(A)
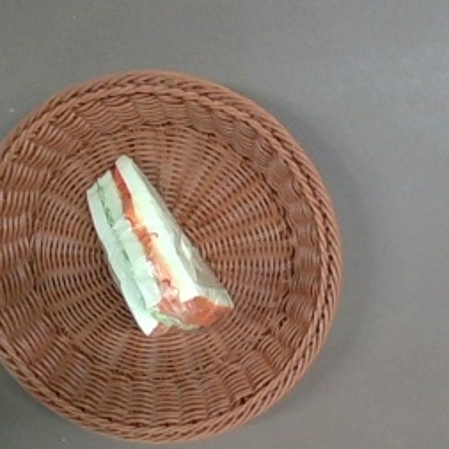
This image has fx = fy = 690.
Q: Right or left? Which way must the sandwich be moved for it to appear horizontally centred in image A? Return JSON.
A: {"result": "right"}
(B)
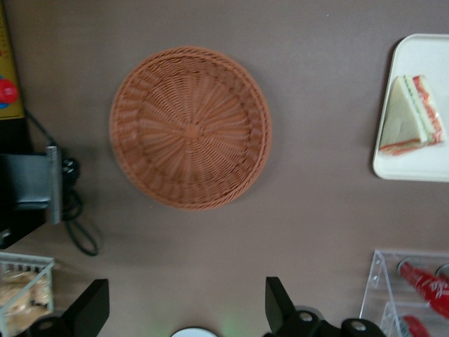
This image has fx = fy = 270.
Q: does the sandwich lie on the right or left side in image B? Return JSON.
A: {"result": "right"}
